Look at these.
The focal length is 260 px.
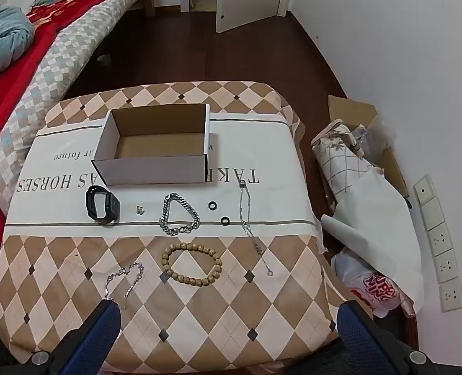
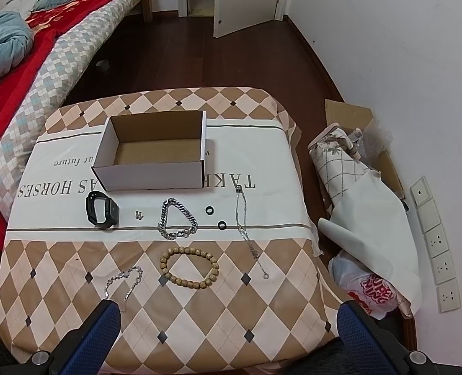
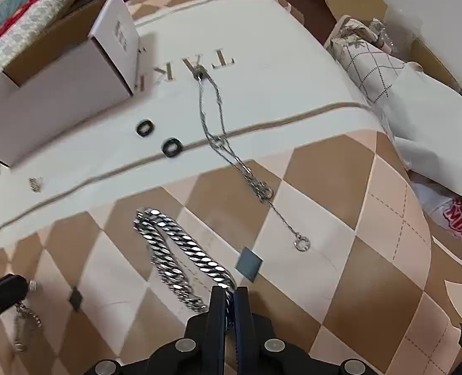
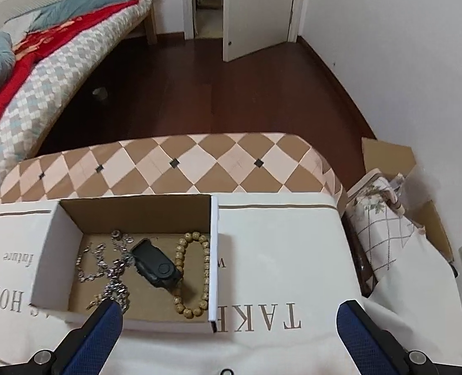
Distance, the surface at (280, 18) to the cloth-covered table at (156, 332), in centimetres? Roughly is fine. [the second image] Around 257cm.
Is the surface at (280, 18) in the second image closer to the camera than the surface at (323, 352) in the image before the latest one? No.
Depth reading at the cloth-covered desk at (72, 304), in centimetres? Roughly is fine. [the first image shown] Around 30cm.
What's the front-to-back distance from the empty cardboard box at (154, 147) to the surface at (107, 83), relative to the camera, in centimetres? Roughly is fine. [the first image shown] Around 83cm.
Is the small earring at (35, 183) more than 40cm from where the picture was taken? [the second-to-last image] No.
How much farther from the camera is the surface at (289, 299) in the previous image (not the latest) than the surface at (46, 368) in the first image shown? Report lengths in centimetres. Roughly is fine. 7cm.
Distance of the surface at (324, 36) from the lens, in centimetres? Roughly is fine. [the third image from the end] Around 138cm.
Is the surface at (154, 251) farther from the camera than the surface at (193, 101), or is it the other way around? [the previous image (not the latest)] The surface at (193, 101).
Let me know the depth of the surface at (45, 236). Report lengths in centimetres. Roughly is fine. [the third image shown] Around 17cm.
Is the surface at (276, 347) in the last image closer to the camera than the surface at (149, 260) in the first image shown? Yes.
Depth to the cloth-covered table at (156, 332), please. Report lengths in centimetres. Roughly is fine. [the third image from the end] Around 31cm.
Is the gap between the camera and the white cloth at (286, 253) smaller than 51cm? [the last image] Yes.
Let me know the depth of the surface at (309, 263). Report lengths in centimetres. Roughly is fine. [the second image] Around 37cm.
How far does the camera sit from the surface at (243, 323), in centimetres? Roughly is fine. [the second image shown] Around 33cm.
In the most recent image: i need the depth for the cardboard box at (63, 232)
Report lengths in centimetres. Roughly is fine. Around 25cm.
